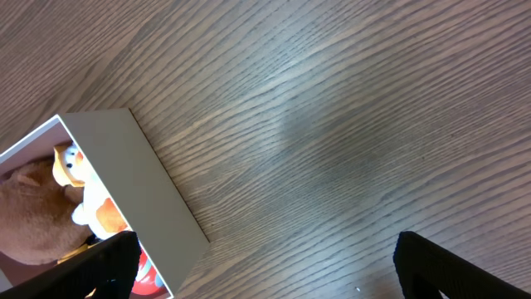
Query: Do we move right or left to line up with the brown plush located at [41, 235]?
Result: Left
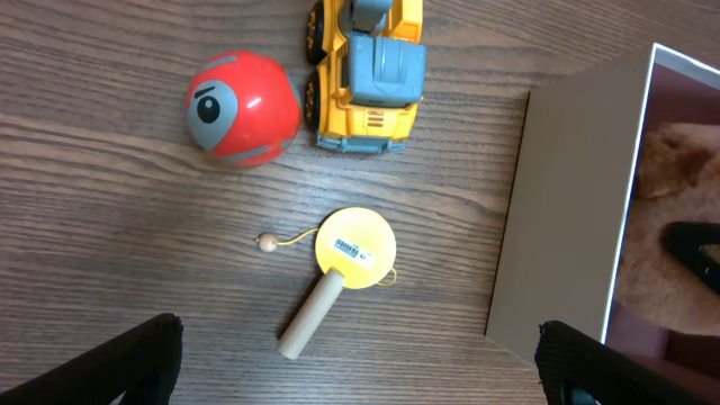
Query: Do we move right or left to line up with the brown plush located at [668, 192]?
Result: Right
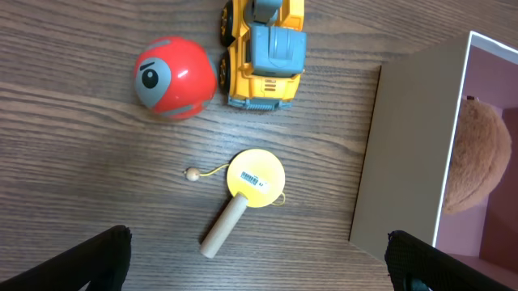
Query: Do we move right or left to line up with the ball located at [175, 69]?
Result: Left
